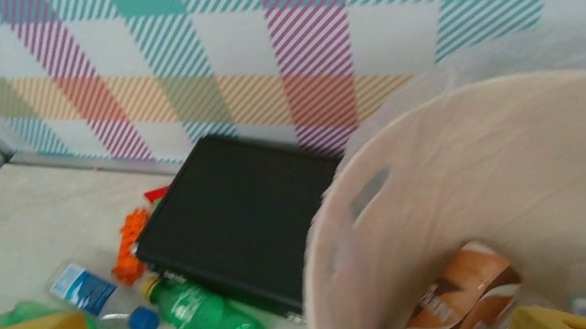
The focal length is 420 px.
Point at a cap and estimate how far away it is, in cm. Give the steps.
Location: (143, 320)
Edges: (130, 315), (156, 328)
Apparent size = √((156 - 130)² + (328 - 315)²) = 29 px
Physical size ≈ 3.4 cm
Depth = focal length · physical size / apparent size = 420 · 3.4 / 29 = 49.2 cm
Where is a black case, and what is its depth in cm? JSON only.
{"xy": [228, 224], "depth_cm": 51.2}
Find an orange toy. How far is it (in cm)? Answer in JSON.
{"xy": [129, 269], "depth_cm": 55.3}
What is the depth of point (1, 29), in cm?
54.2
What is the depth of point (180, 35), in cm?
48.7
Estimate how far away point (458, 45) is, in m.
0.419
